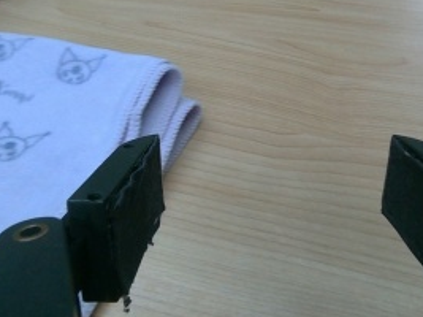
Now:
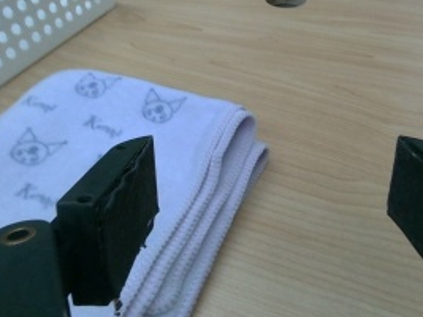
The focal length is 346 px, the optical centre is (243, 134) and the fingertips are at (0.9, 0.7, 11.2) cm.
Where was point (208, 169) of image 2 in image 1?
[126, 128]
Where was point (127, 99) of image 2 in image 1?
[39, 60]
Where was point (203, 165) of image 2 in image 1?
[121, 125]
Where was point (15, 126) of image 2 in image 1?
out of view
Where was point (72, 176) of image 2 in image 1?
out of view
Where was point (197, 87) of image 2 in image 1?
[128, 50]
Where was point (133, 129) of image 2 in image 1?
[47, 93]
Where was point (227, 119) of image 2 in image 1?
[148, 74]
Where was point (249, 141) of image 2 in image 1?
[175, 97]
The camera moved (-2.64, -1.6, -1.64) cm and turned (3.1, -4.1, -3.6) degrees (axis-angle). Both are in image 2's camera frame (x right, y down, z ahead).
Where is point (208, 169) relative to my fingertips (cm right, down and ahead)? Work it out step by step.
Same point in image 1: (126, 128)
Lens distortion: small
Without the rotation = (126, 128) rotated by (-3.1, 4.1, 3.6) degrees = (153, 140)
Shift in x = 153 - 208 = -55 px
Pixels from centre = 153 - 243 = -90 px
Depth = (focal length * move right - pixels from centre * move ahead) / shift = (346 * (-2.64) - (-90) * (-1.64)) / (-55) = (-913.44 - 147.6) / (-55) = -1061.04 / (-55) = 19.3 cm
Right of the camera = (x - centre x) * depth / focal length = (208 - 243) * 19.3 / 346 = -2.0 cm
Down from the camera = (y - centre y) * depth / focal length = (169 - 134) * 19.3 / 346 = 2.0 cm
From the fingertips = (right, down, depth) - fingertips = (-2.0, 2.0, 19.3) - (0.9, 0.7, 11.2) = (-2.9, 1.3, 8.1) cm
Between the fingers? no
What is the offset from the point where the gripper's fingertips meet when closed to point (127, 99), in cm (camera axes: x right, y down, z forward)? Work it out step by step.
Same point in image 1: (39, 60)
Lens distortion: small
Without the rotation = (39, 60) rotated by (-3.1, 4.1, 3.6) degrees = (77, 71)
Shift in x = 77 - 127 = -50 px
Pixels from centre = 77 - 243 = -166 px
Depth = (focal length * move right - pixels from centre * move ahead) / shift = (346 * (-2.64) - (-166) * (-1.64)) / (-50) = (-913.44 - 272.24) / (-50) = -1185.68 / (-50) = 23.7 cm
Right of the camera = (x - centre x) * depth / focal length = (127 - 243) * 23.7 / 346 = -7.9 cm
Down from the camera = (y - centre y) * depth / focal length = (99 - 134) * 23.7 / 346 = -2.4 cm
From the fingertips = (right, down, depth) - fingertips = (-7.9, -2.4, 23.7) - (0.9, 0.7, 11.2) = (-8.8, -3.1, 12.5) cm
Between the fingers? no
